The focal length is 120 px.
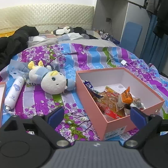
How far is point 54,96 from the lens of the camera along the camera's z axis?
583mm

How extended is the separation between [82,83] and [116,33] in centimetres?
195.8

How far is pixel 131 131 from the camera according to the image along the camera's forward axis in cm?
43.0

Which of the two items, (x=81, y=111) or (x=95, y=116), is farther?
(x=81, y=111)

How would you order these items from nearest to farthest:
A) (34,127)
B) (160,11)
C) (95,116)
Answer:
(34,127) → (95,116) → (160,11)

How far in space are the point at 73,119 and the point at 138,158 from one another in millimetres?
454

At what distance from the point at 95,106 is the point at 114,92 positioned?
0.244 m

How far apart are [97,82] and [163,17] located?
1.225 meters

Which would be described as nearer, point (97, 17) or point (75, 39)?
point (75, 39)

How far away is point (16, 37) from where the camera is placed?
756 mm

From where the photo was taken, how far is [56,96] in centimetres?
58.4

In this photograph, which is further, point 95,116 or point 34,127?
point 95,116

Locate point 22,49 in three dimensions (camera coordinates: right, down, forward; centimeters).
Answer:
(-47.1, -25.4, 76.7)

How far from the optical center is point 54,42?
3.402ft

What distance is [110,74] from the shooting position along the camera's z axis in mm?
674

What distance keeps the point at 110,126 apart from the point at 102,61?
693 mm

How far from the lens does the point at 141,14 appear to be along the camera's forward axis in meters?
1.811

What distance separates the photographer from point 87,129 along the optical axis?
0.428m

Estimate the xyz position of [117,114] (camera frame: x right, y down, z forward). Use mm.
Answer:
(144, 134, 486)

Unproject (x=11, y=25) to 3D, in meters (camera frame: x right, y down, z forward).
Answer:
(-1.241, -0.937, 1.492)

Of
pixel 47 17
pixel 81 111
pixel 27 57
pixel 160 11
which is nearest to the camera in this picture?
pixel 81 111

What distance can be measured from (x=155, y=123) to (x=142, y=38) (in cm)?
265.8

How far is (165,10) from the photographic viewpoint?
941 mm
